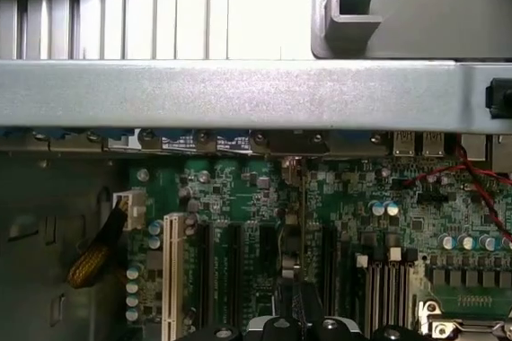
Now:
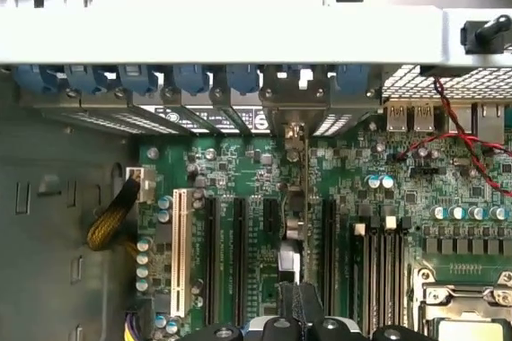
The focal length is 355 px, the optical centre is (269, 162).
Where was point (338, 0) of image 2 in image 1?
[341, 13]
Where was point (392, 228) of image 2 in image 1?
[397, 260]
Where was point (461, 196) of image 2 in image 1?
[471, 224]
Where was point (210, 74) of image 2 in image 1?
hidden
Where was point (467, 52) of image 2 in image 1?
[493, 116]
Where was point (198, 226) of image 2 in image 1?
[191, 253]
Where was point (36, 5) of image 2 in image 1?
[19, 13]
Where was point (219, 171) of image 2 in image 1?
[213, 195]
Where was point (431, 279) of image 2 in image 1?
[437, 311]
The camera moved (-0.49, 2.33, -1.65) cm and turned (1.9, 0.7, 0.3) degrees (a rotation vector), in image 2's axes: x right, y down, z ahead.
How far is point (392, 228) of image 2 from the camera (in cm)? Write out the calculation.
In image 1: (397, 260)
Lens distortion: small
Corrected for the turn = (397, 260) rotated by (-1.9, -0.7, -0.3) degrees = (394, 272)
Parallax in y = 272 - 228 = 44 px
Pixels from centre = 272 - 162 = 110 px
Depth = (focal length · move down - pixels from centre · move ahead) / parallax = (355 · 2.33 - 110 · (-1.65)) / 44 = (827.15 - (-181.5)) / 44 = 1008.65 / 44 = 22.9 cm
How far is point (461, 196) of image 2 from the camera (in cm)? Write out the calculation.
In image 1: (471, 224)
Lens distortion: small
Corrected for the turn = (471, 224) rotated by (-1.9, -0.7, -0.3) degrees = (467, 235)
Parallax in y = 235 - 196 = 39 px
Pixels from centre = 235 - 162 = 73 px
Depth = (focal length · move down - pixels from centre · move ahead) / parallax = (355 · 2.33 - 73 · (-1.65)) / 39 = (827.15 - (-120.45)) / 39 = 947.6 / 39 = 24.3 cm
